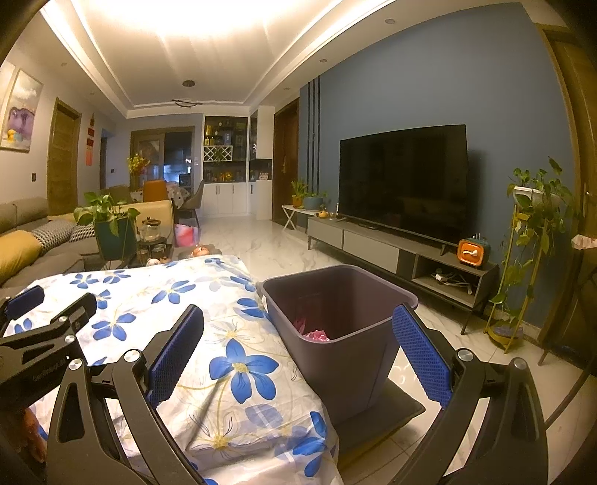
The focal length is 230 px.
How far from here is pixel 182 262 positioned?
0.62 m

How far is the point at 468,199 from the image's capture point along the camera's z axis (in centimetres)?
128.8

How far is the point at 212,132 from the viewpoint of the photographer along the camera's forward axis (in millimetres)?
4440

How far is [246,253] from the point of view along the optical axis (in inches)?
101.15

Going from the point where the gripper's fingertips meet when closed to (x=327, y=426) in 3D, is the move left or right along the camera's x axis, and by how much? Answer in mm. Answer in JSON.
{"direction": "right", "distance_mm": 38}

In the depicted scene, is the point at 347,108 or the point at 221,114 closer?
the point at 347,108

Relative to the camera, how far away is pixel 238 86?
3.41 meters

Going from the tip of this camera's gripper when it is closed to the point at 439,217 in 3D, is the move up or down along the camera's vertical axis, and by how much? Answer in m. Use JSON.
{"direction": "up", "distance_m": 0.230}

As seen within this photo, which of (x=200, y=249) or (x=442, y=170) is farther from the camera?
(x=442, y=170)

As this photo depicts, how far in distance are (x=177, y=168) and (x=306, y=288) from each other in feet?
16.41

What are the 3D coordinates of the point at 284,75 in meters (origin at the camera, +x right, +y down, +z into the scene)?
(-0.187, -2.557, 2.797)

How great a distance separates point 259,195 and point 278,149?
3.396 feet

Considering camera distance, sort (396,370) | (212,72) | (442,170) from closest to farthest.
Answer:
(396,370) → (442,170) → (212,72)

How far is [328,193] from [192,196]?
2.23 meters

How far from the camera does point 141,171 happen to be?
3.09 meters

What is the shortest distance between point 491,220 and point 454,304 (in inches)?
25.16

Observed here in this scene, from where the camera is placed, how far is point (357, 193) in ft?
7.12

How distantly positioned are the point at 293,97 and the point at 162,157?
302.4cm

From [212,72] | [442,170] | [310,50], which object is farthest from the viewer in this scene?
[212,72]

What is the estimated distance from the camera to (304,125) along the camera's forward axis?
3246 millimetres

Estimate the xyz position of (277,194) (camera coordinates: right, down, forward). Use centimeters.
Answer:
(-39.3, -99.2, 450.6)

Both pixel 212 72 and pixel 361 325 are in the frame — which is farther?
pixel 212 72

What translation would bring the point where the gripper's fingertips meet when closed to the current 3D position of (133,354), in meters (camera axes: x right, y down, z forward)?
(-0.062, 0.004, -0.066)

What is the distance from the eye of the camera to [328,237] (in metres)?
2.29

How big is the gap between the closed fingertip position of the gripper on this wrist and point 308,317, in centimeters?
40.1

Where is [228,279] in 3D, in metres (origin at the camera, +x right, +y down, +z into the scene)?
(-0.158, 0.081, 0.513)

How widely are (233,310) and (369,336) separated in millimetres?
233
